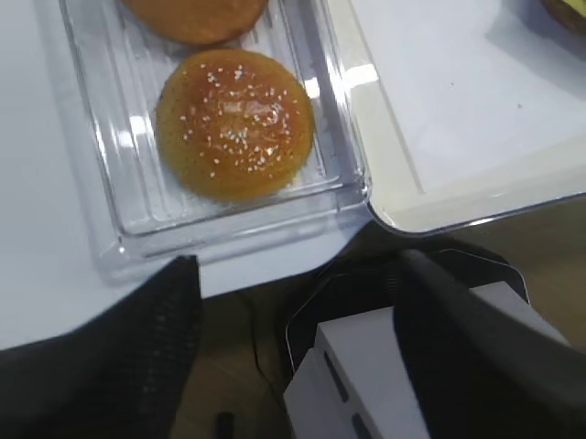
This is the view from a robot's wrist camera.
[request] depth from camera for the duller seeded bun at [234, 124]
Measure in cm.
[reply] 22.0 centimeters
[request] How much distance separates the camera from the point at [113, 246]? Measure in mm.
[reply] 279 millimeters
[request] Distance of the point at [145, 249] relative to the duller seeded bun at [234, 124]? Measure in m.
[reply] 0.111 meters
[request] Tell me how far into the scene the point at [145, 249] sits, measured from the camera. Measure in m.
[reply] 0.280 meters
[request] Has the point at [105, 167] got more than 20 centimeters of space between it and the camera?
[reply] Yes
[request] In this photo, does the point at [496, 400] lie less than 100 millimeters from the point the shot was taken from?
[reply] Yes
